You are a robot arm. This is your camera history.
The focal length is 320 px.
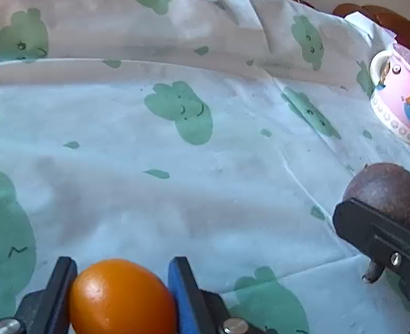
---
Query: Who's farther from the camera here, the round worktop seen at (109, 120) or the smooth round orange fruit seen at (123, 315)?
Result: the round worktop
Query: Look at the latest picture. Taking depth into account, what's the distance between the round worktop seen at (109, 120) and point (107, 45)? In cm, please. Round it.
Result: around 8 centimetres
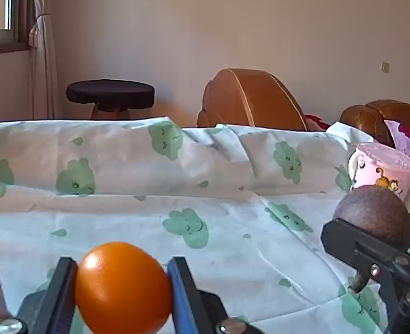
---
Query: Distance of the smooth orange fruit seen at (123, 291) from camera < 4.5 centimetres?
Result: no
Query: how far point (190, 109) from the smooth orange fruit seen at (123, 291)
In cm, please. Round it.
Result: around 246 centimetres
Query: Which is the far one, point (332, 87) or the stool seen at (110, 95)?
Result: point (332, 87)
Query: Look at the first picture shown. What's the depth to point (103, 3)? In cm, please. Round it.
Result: around 23 centimetres
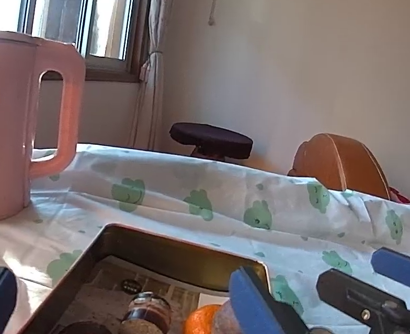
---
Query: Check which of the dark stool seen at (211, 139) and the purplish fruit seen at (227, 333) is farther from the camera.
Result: the dark stool
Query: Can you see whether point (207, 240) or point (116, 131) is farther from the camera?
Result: point (116, 131)
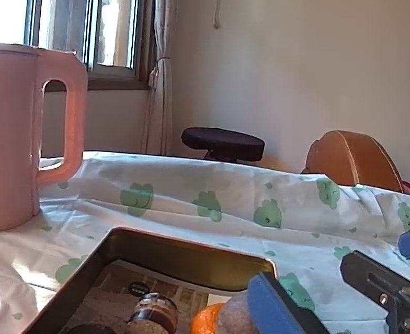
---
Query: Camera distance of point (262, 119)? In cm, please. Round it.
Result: around 257 centimetres
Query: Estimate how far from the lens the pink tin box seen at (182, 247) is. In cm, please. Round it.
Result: around 27 centimetres
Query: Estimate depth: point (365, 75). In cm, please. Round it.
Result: around 230 centimetres
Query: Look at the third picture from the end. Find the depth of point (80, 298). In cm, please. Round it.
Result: around 9 centimetres
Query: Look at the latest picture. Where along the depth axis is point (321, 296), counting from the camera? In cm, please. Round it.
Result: around 30 centimetres
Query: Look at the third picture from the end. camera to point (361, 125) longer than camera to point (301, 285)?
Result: yes
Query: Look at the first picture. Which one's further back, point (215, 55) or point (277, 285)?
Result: point (215, 55)
